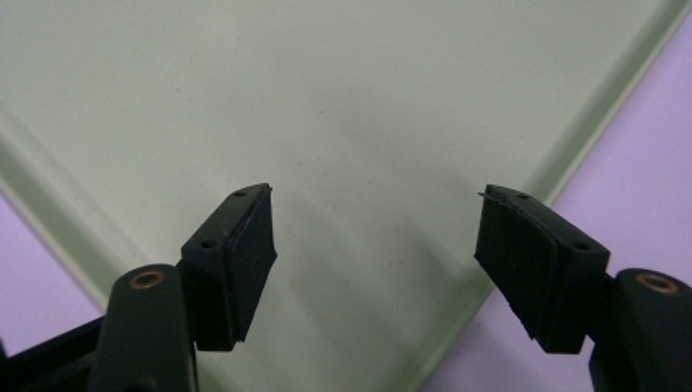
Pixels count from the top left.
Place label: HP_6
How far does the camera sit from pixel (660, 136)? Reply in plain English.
Around 0.148 m.
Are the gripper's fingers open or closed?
The gripper's fingers are open, with a gap between them.
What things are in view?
A pale tray, two black gripper fingers and a purple surface
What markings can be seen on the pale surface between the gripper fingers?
Small dark specks
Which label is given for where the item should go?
The item should go to HP_6.
